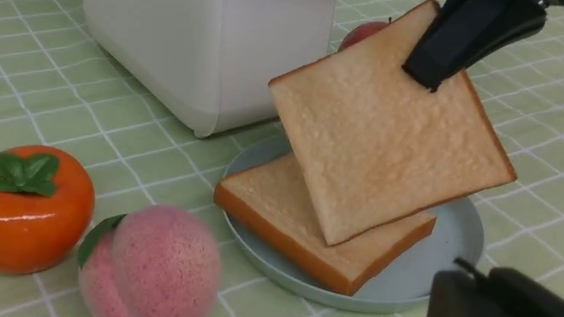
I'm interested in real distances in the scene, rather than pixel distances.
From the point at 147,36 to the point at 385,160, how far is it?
0.775ft

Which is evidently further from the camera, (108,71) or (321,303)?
(108,71)

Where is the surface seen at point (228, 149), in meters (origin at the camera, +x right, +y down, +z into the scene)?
(-0.044, -0.008, 0.551)

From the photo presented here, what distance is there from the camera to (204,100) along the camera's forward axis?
512 millimetres

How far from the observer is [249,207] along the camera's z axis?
442 millimetres

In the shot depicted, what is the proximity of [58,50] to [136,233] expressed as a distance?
365 millimetres

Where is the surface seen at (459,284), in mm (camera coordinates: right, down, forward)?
(28, 20, 111)

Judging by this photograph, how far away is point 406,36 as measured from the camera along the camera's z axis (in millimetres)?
422

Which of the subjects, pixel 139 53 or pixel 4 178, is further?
pixel 139 53

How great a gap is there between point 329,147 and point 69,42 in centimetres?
35.9

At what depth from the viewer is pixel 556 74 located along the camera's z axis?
760 millimetres

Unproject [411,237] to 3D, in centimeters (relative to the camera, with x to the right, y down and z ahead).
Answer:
(8.6, 5.3, 46.2)

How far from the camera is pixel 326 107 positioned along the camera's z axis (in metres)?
0.432

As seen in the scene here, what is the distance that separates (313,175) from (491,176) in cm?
10.5

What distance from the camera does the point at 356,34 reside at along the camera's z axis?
0.616 m

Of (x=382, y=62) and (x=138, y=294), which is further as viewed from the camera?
(x=382, y=62)

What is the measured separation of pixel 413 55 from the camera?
0.409 meters

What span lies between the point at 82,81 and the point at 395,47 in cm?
31.3

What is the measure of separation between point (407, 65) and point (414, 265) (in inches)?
5.48

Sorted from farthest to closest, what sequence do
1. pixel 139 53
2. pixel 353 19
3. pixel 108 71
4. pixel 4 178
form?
1. pixel 353 19
2. pixel 108 71
3. pixel 139 53
4. pixel 4 178

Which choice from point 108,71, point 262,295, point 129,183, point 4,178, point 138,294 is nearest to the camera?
point 138,294

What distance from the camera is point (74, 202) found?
0.398m

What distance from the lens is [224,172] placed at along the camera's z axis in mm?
523
